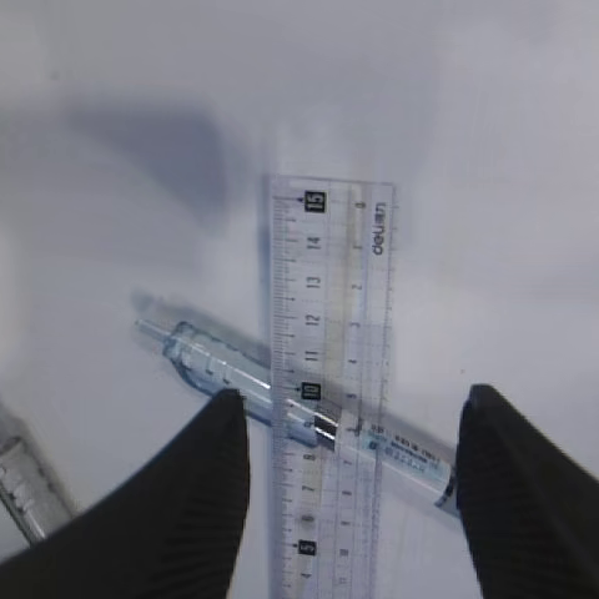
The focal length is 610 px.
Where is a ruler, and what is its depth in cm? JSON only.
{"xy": [331, 225], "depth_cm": 14.4}
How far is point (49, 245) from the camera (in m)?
0.166
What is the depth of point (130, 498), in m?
0.079
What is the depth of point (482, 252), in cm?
15.7
